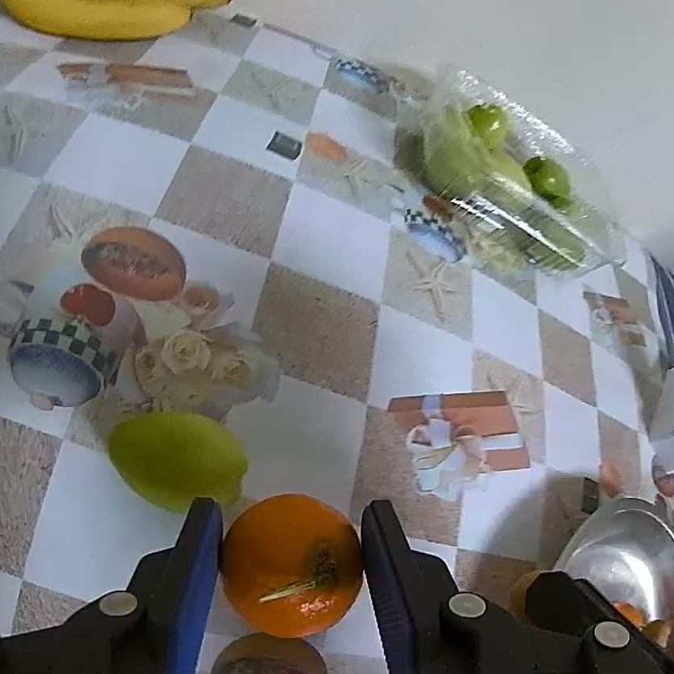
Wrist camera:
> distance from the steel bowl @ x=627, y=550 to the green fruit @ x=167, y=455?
0.316 meters
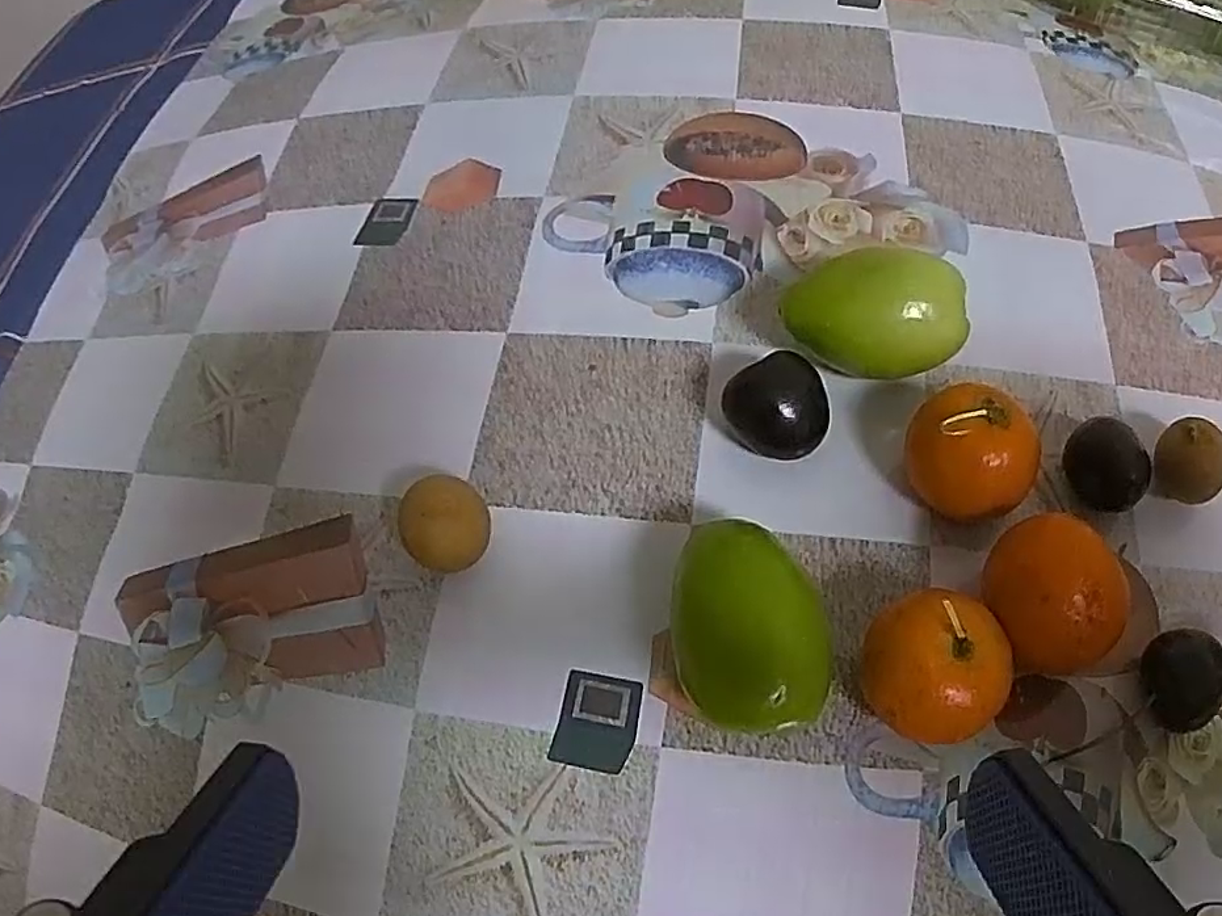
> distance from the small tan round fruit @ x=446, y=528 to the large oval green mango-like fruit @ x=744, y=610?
0.080 meters
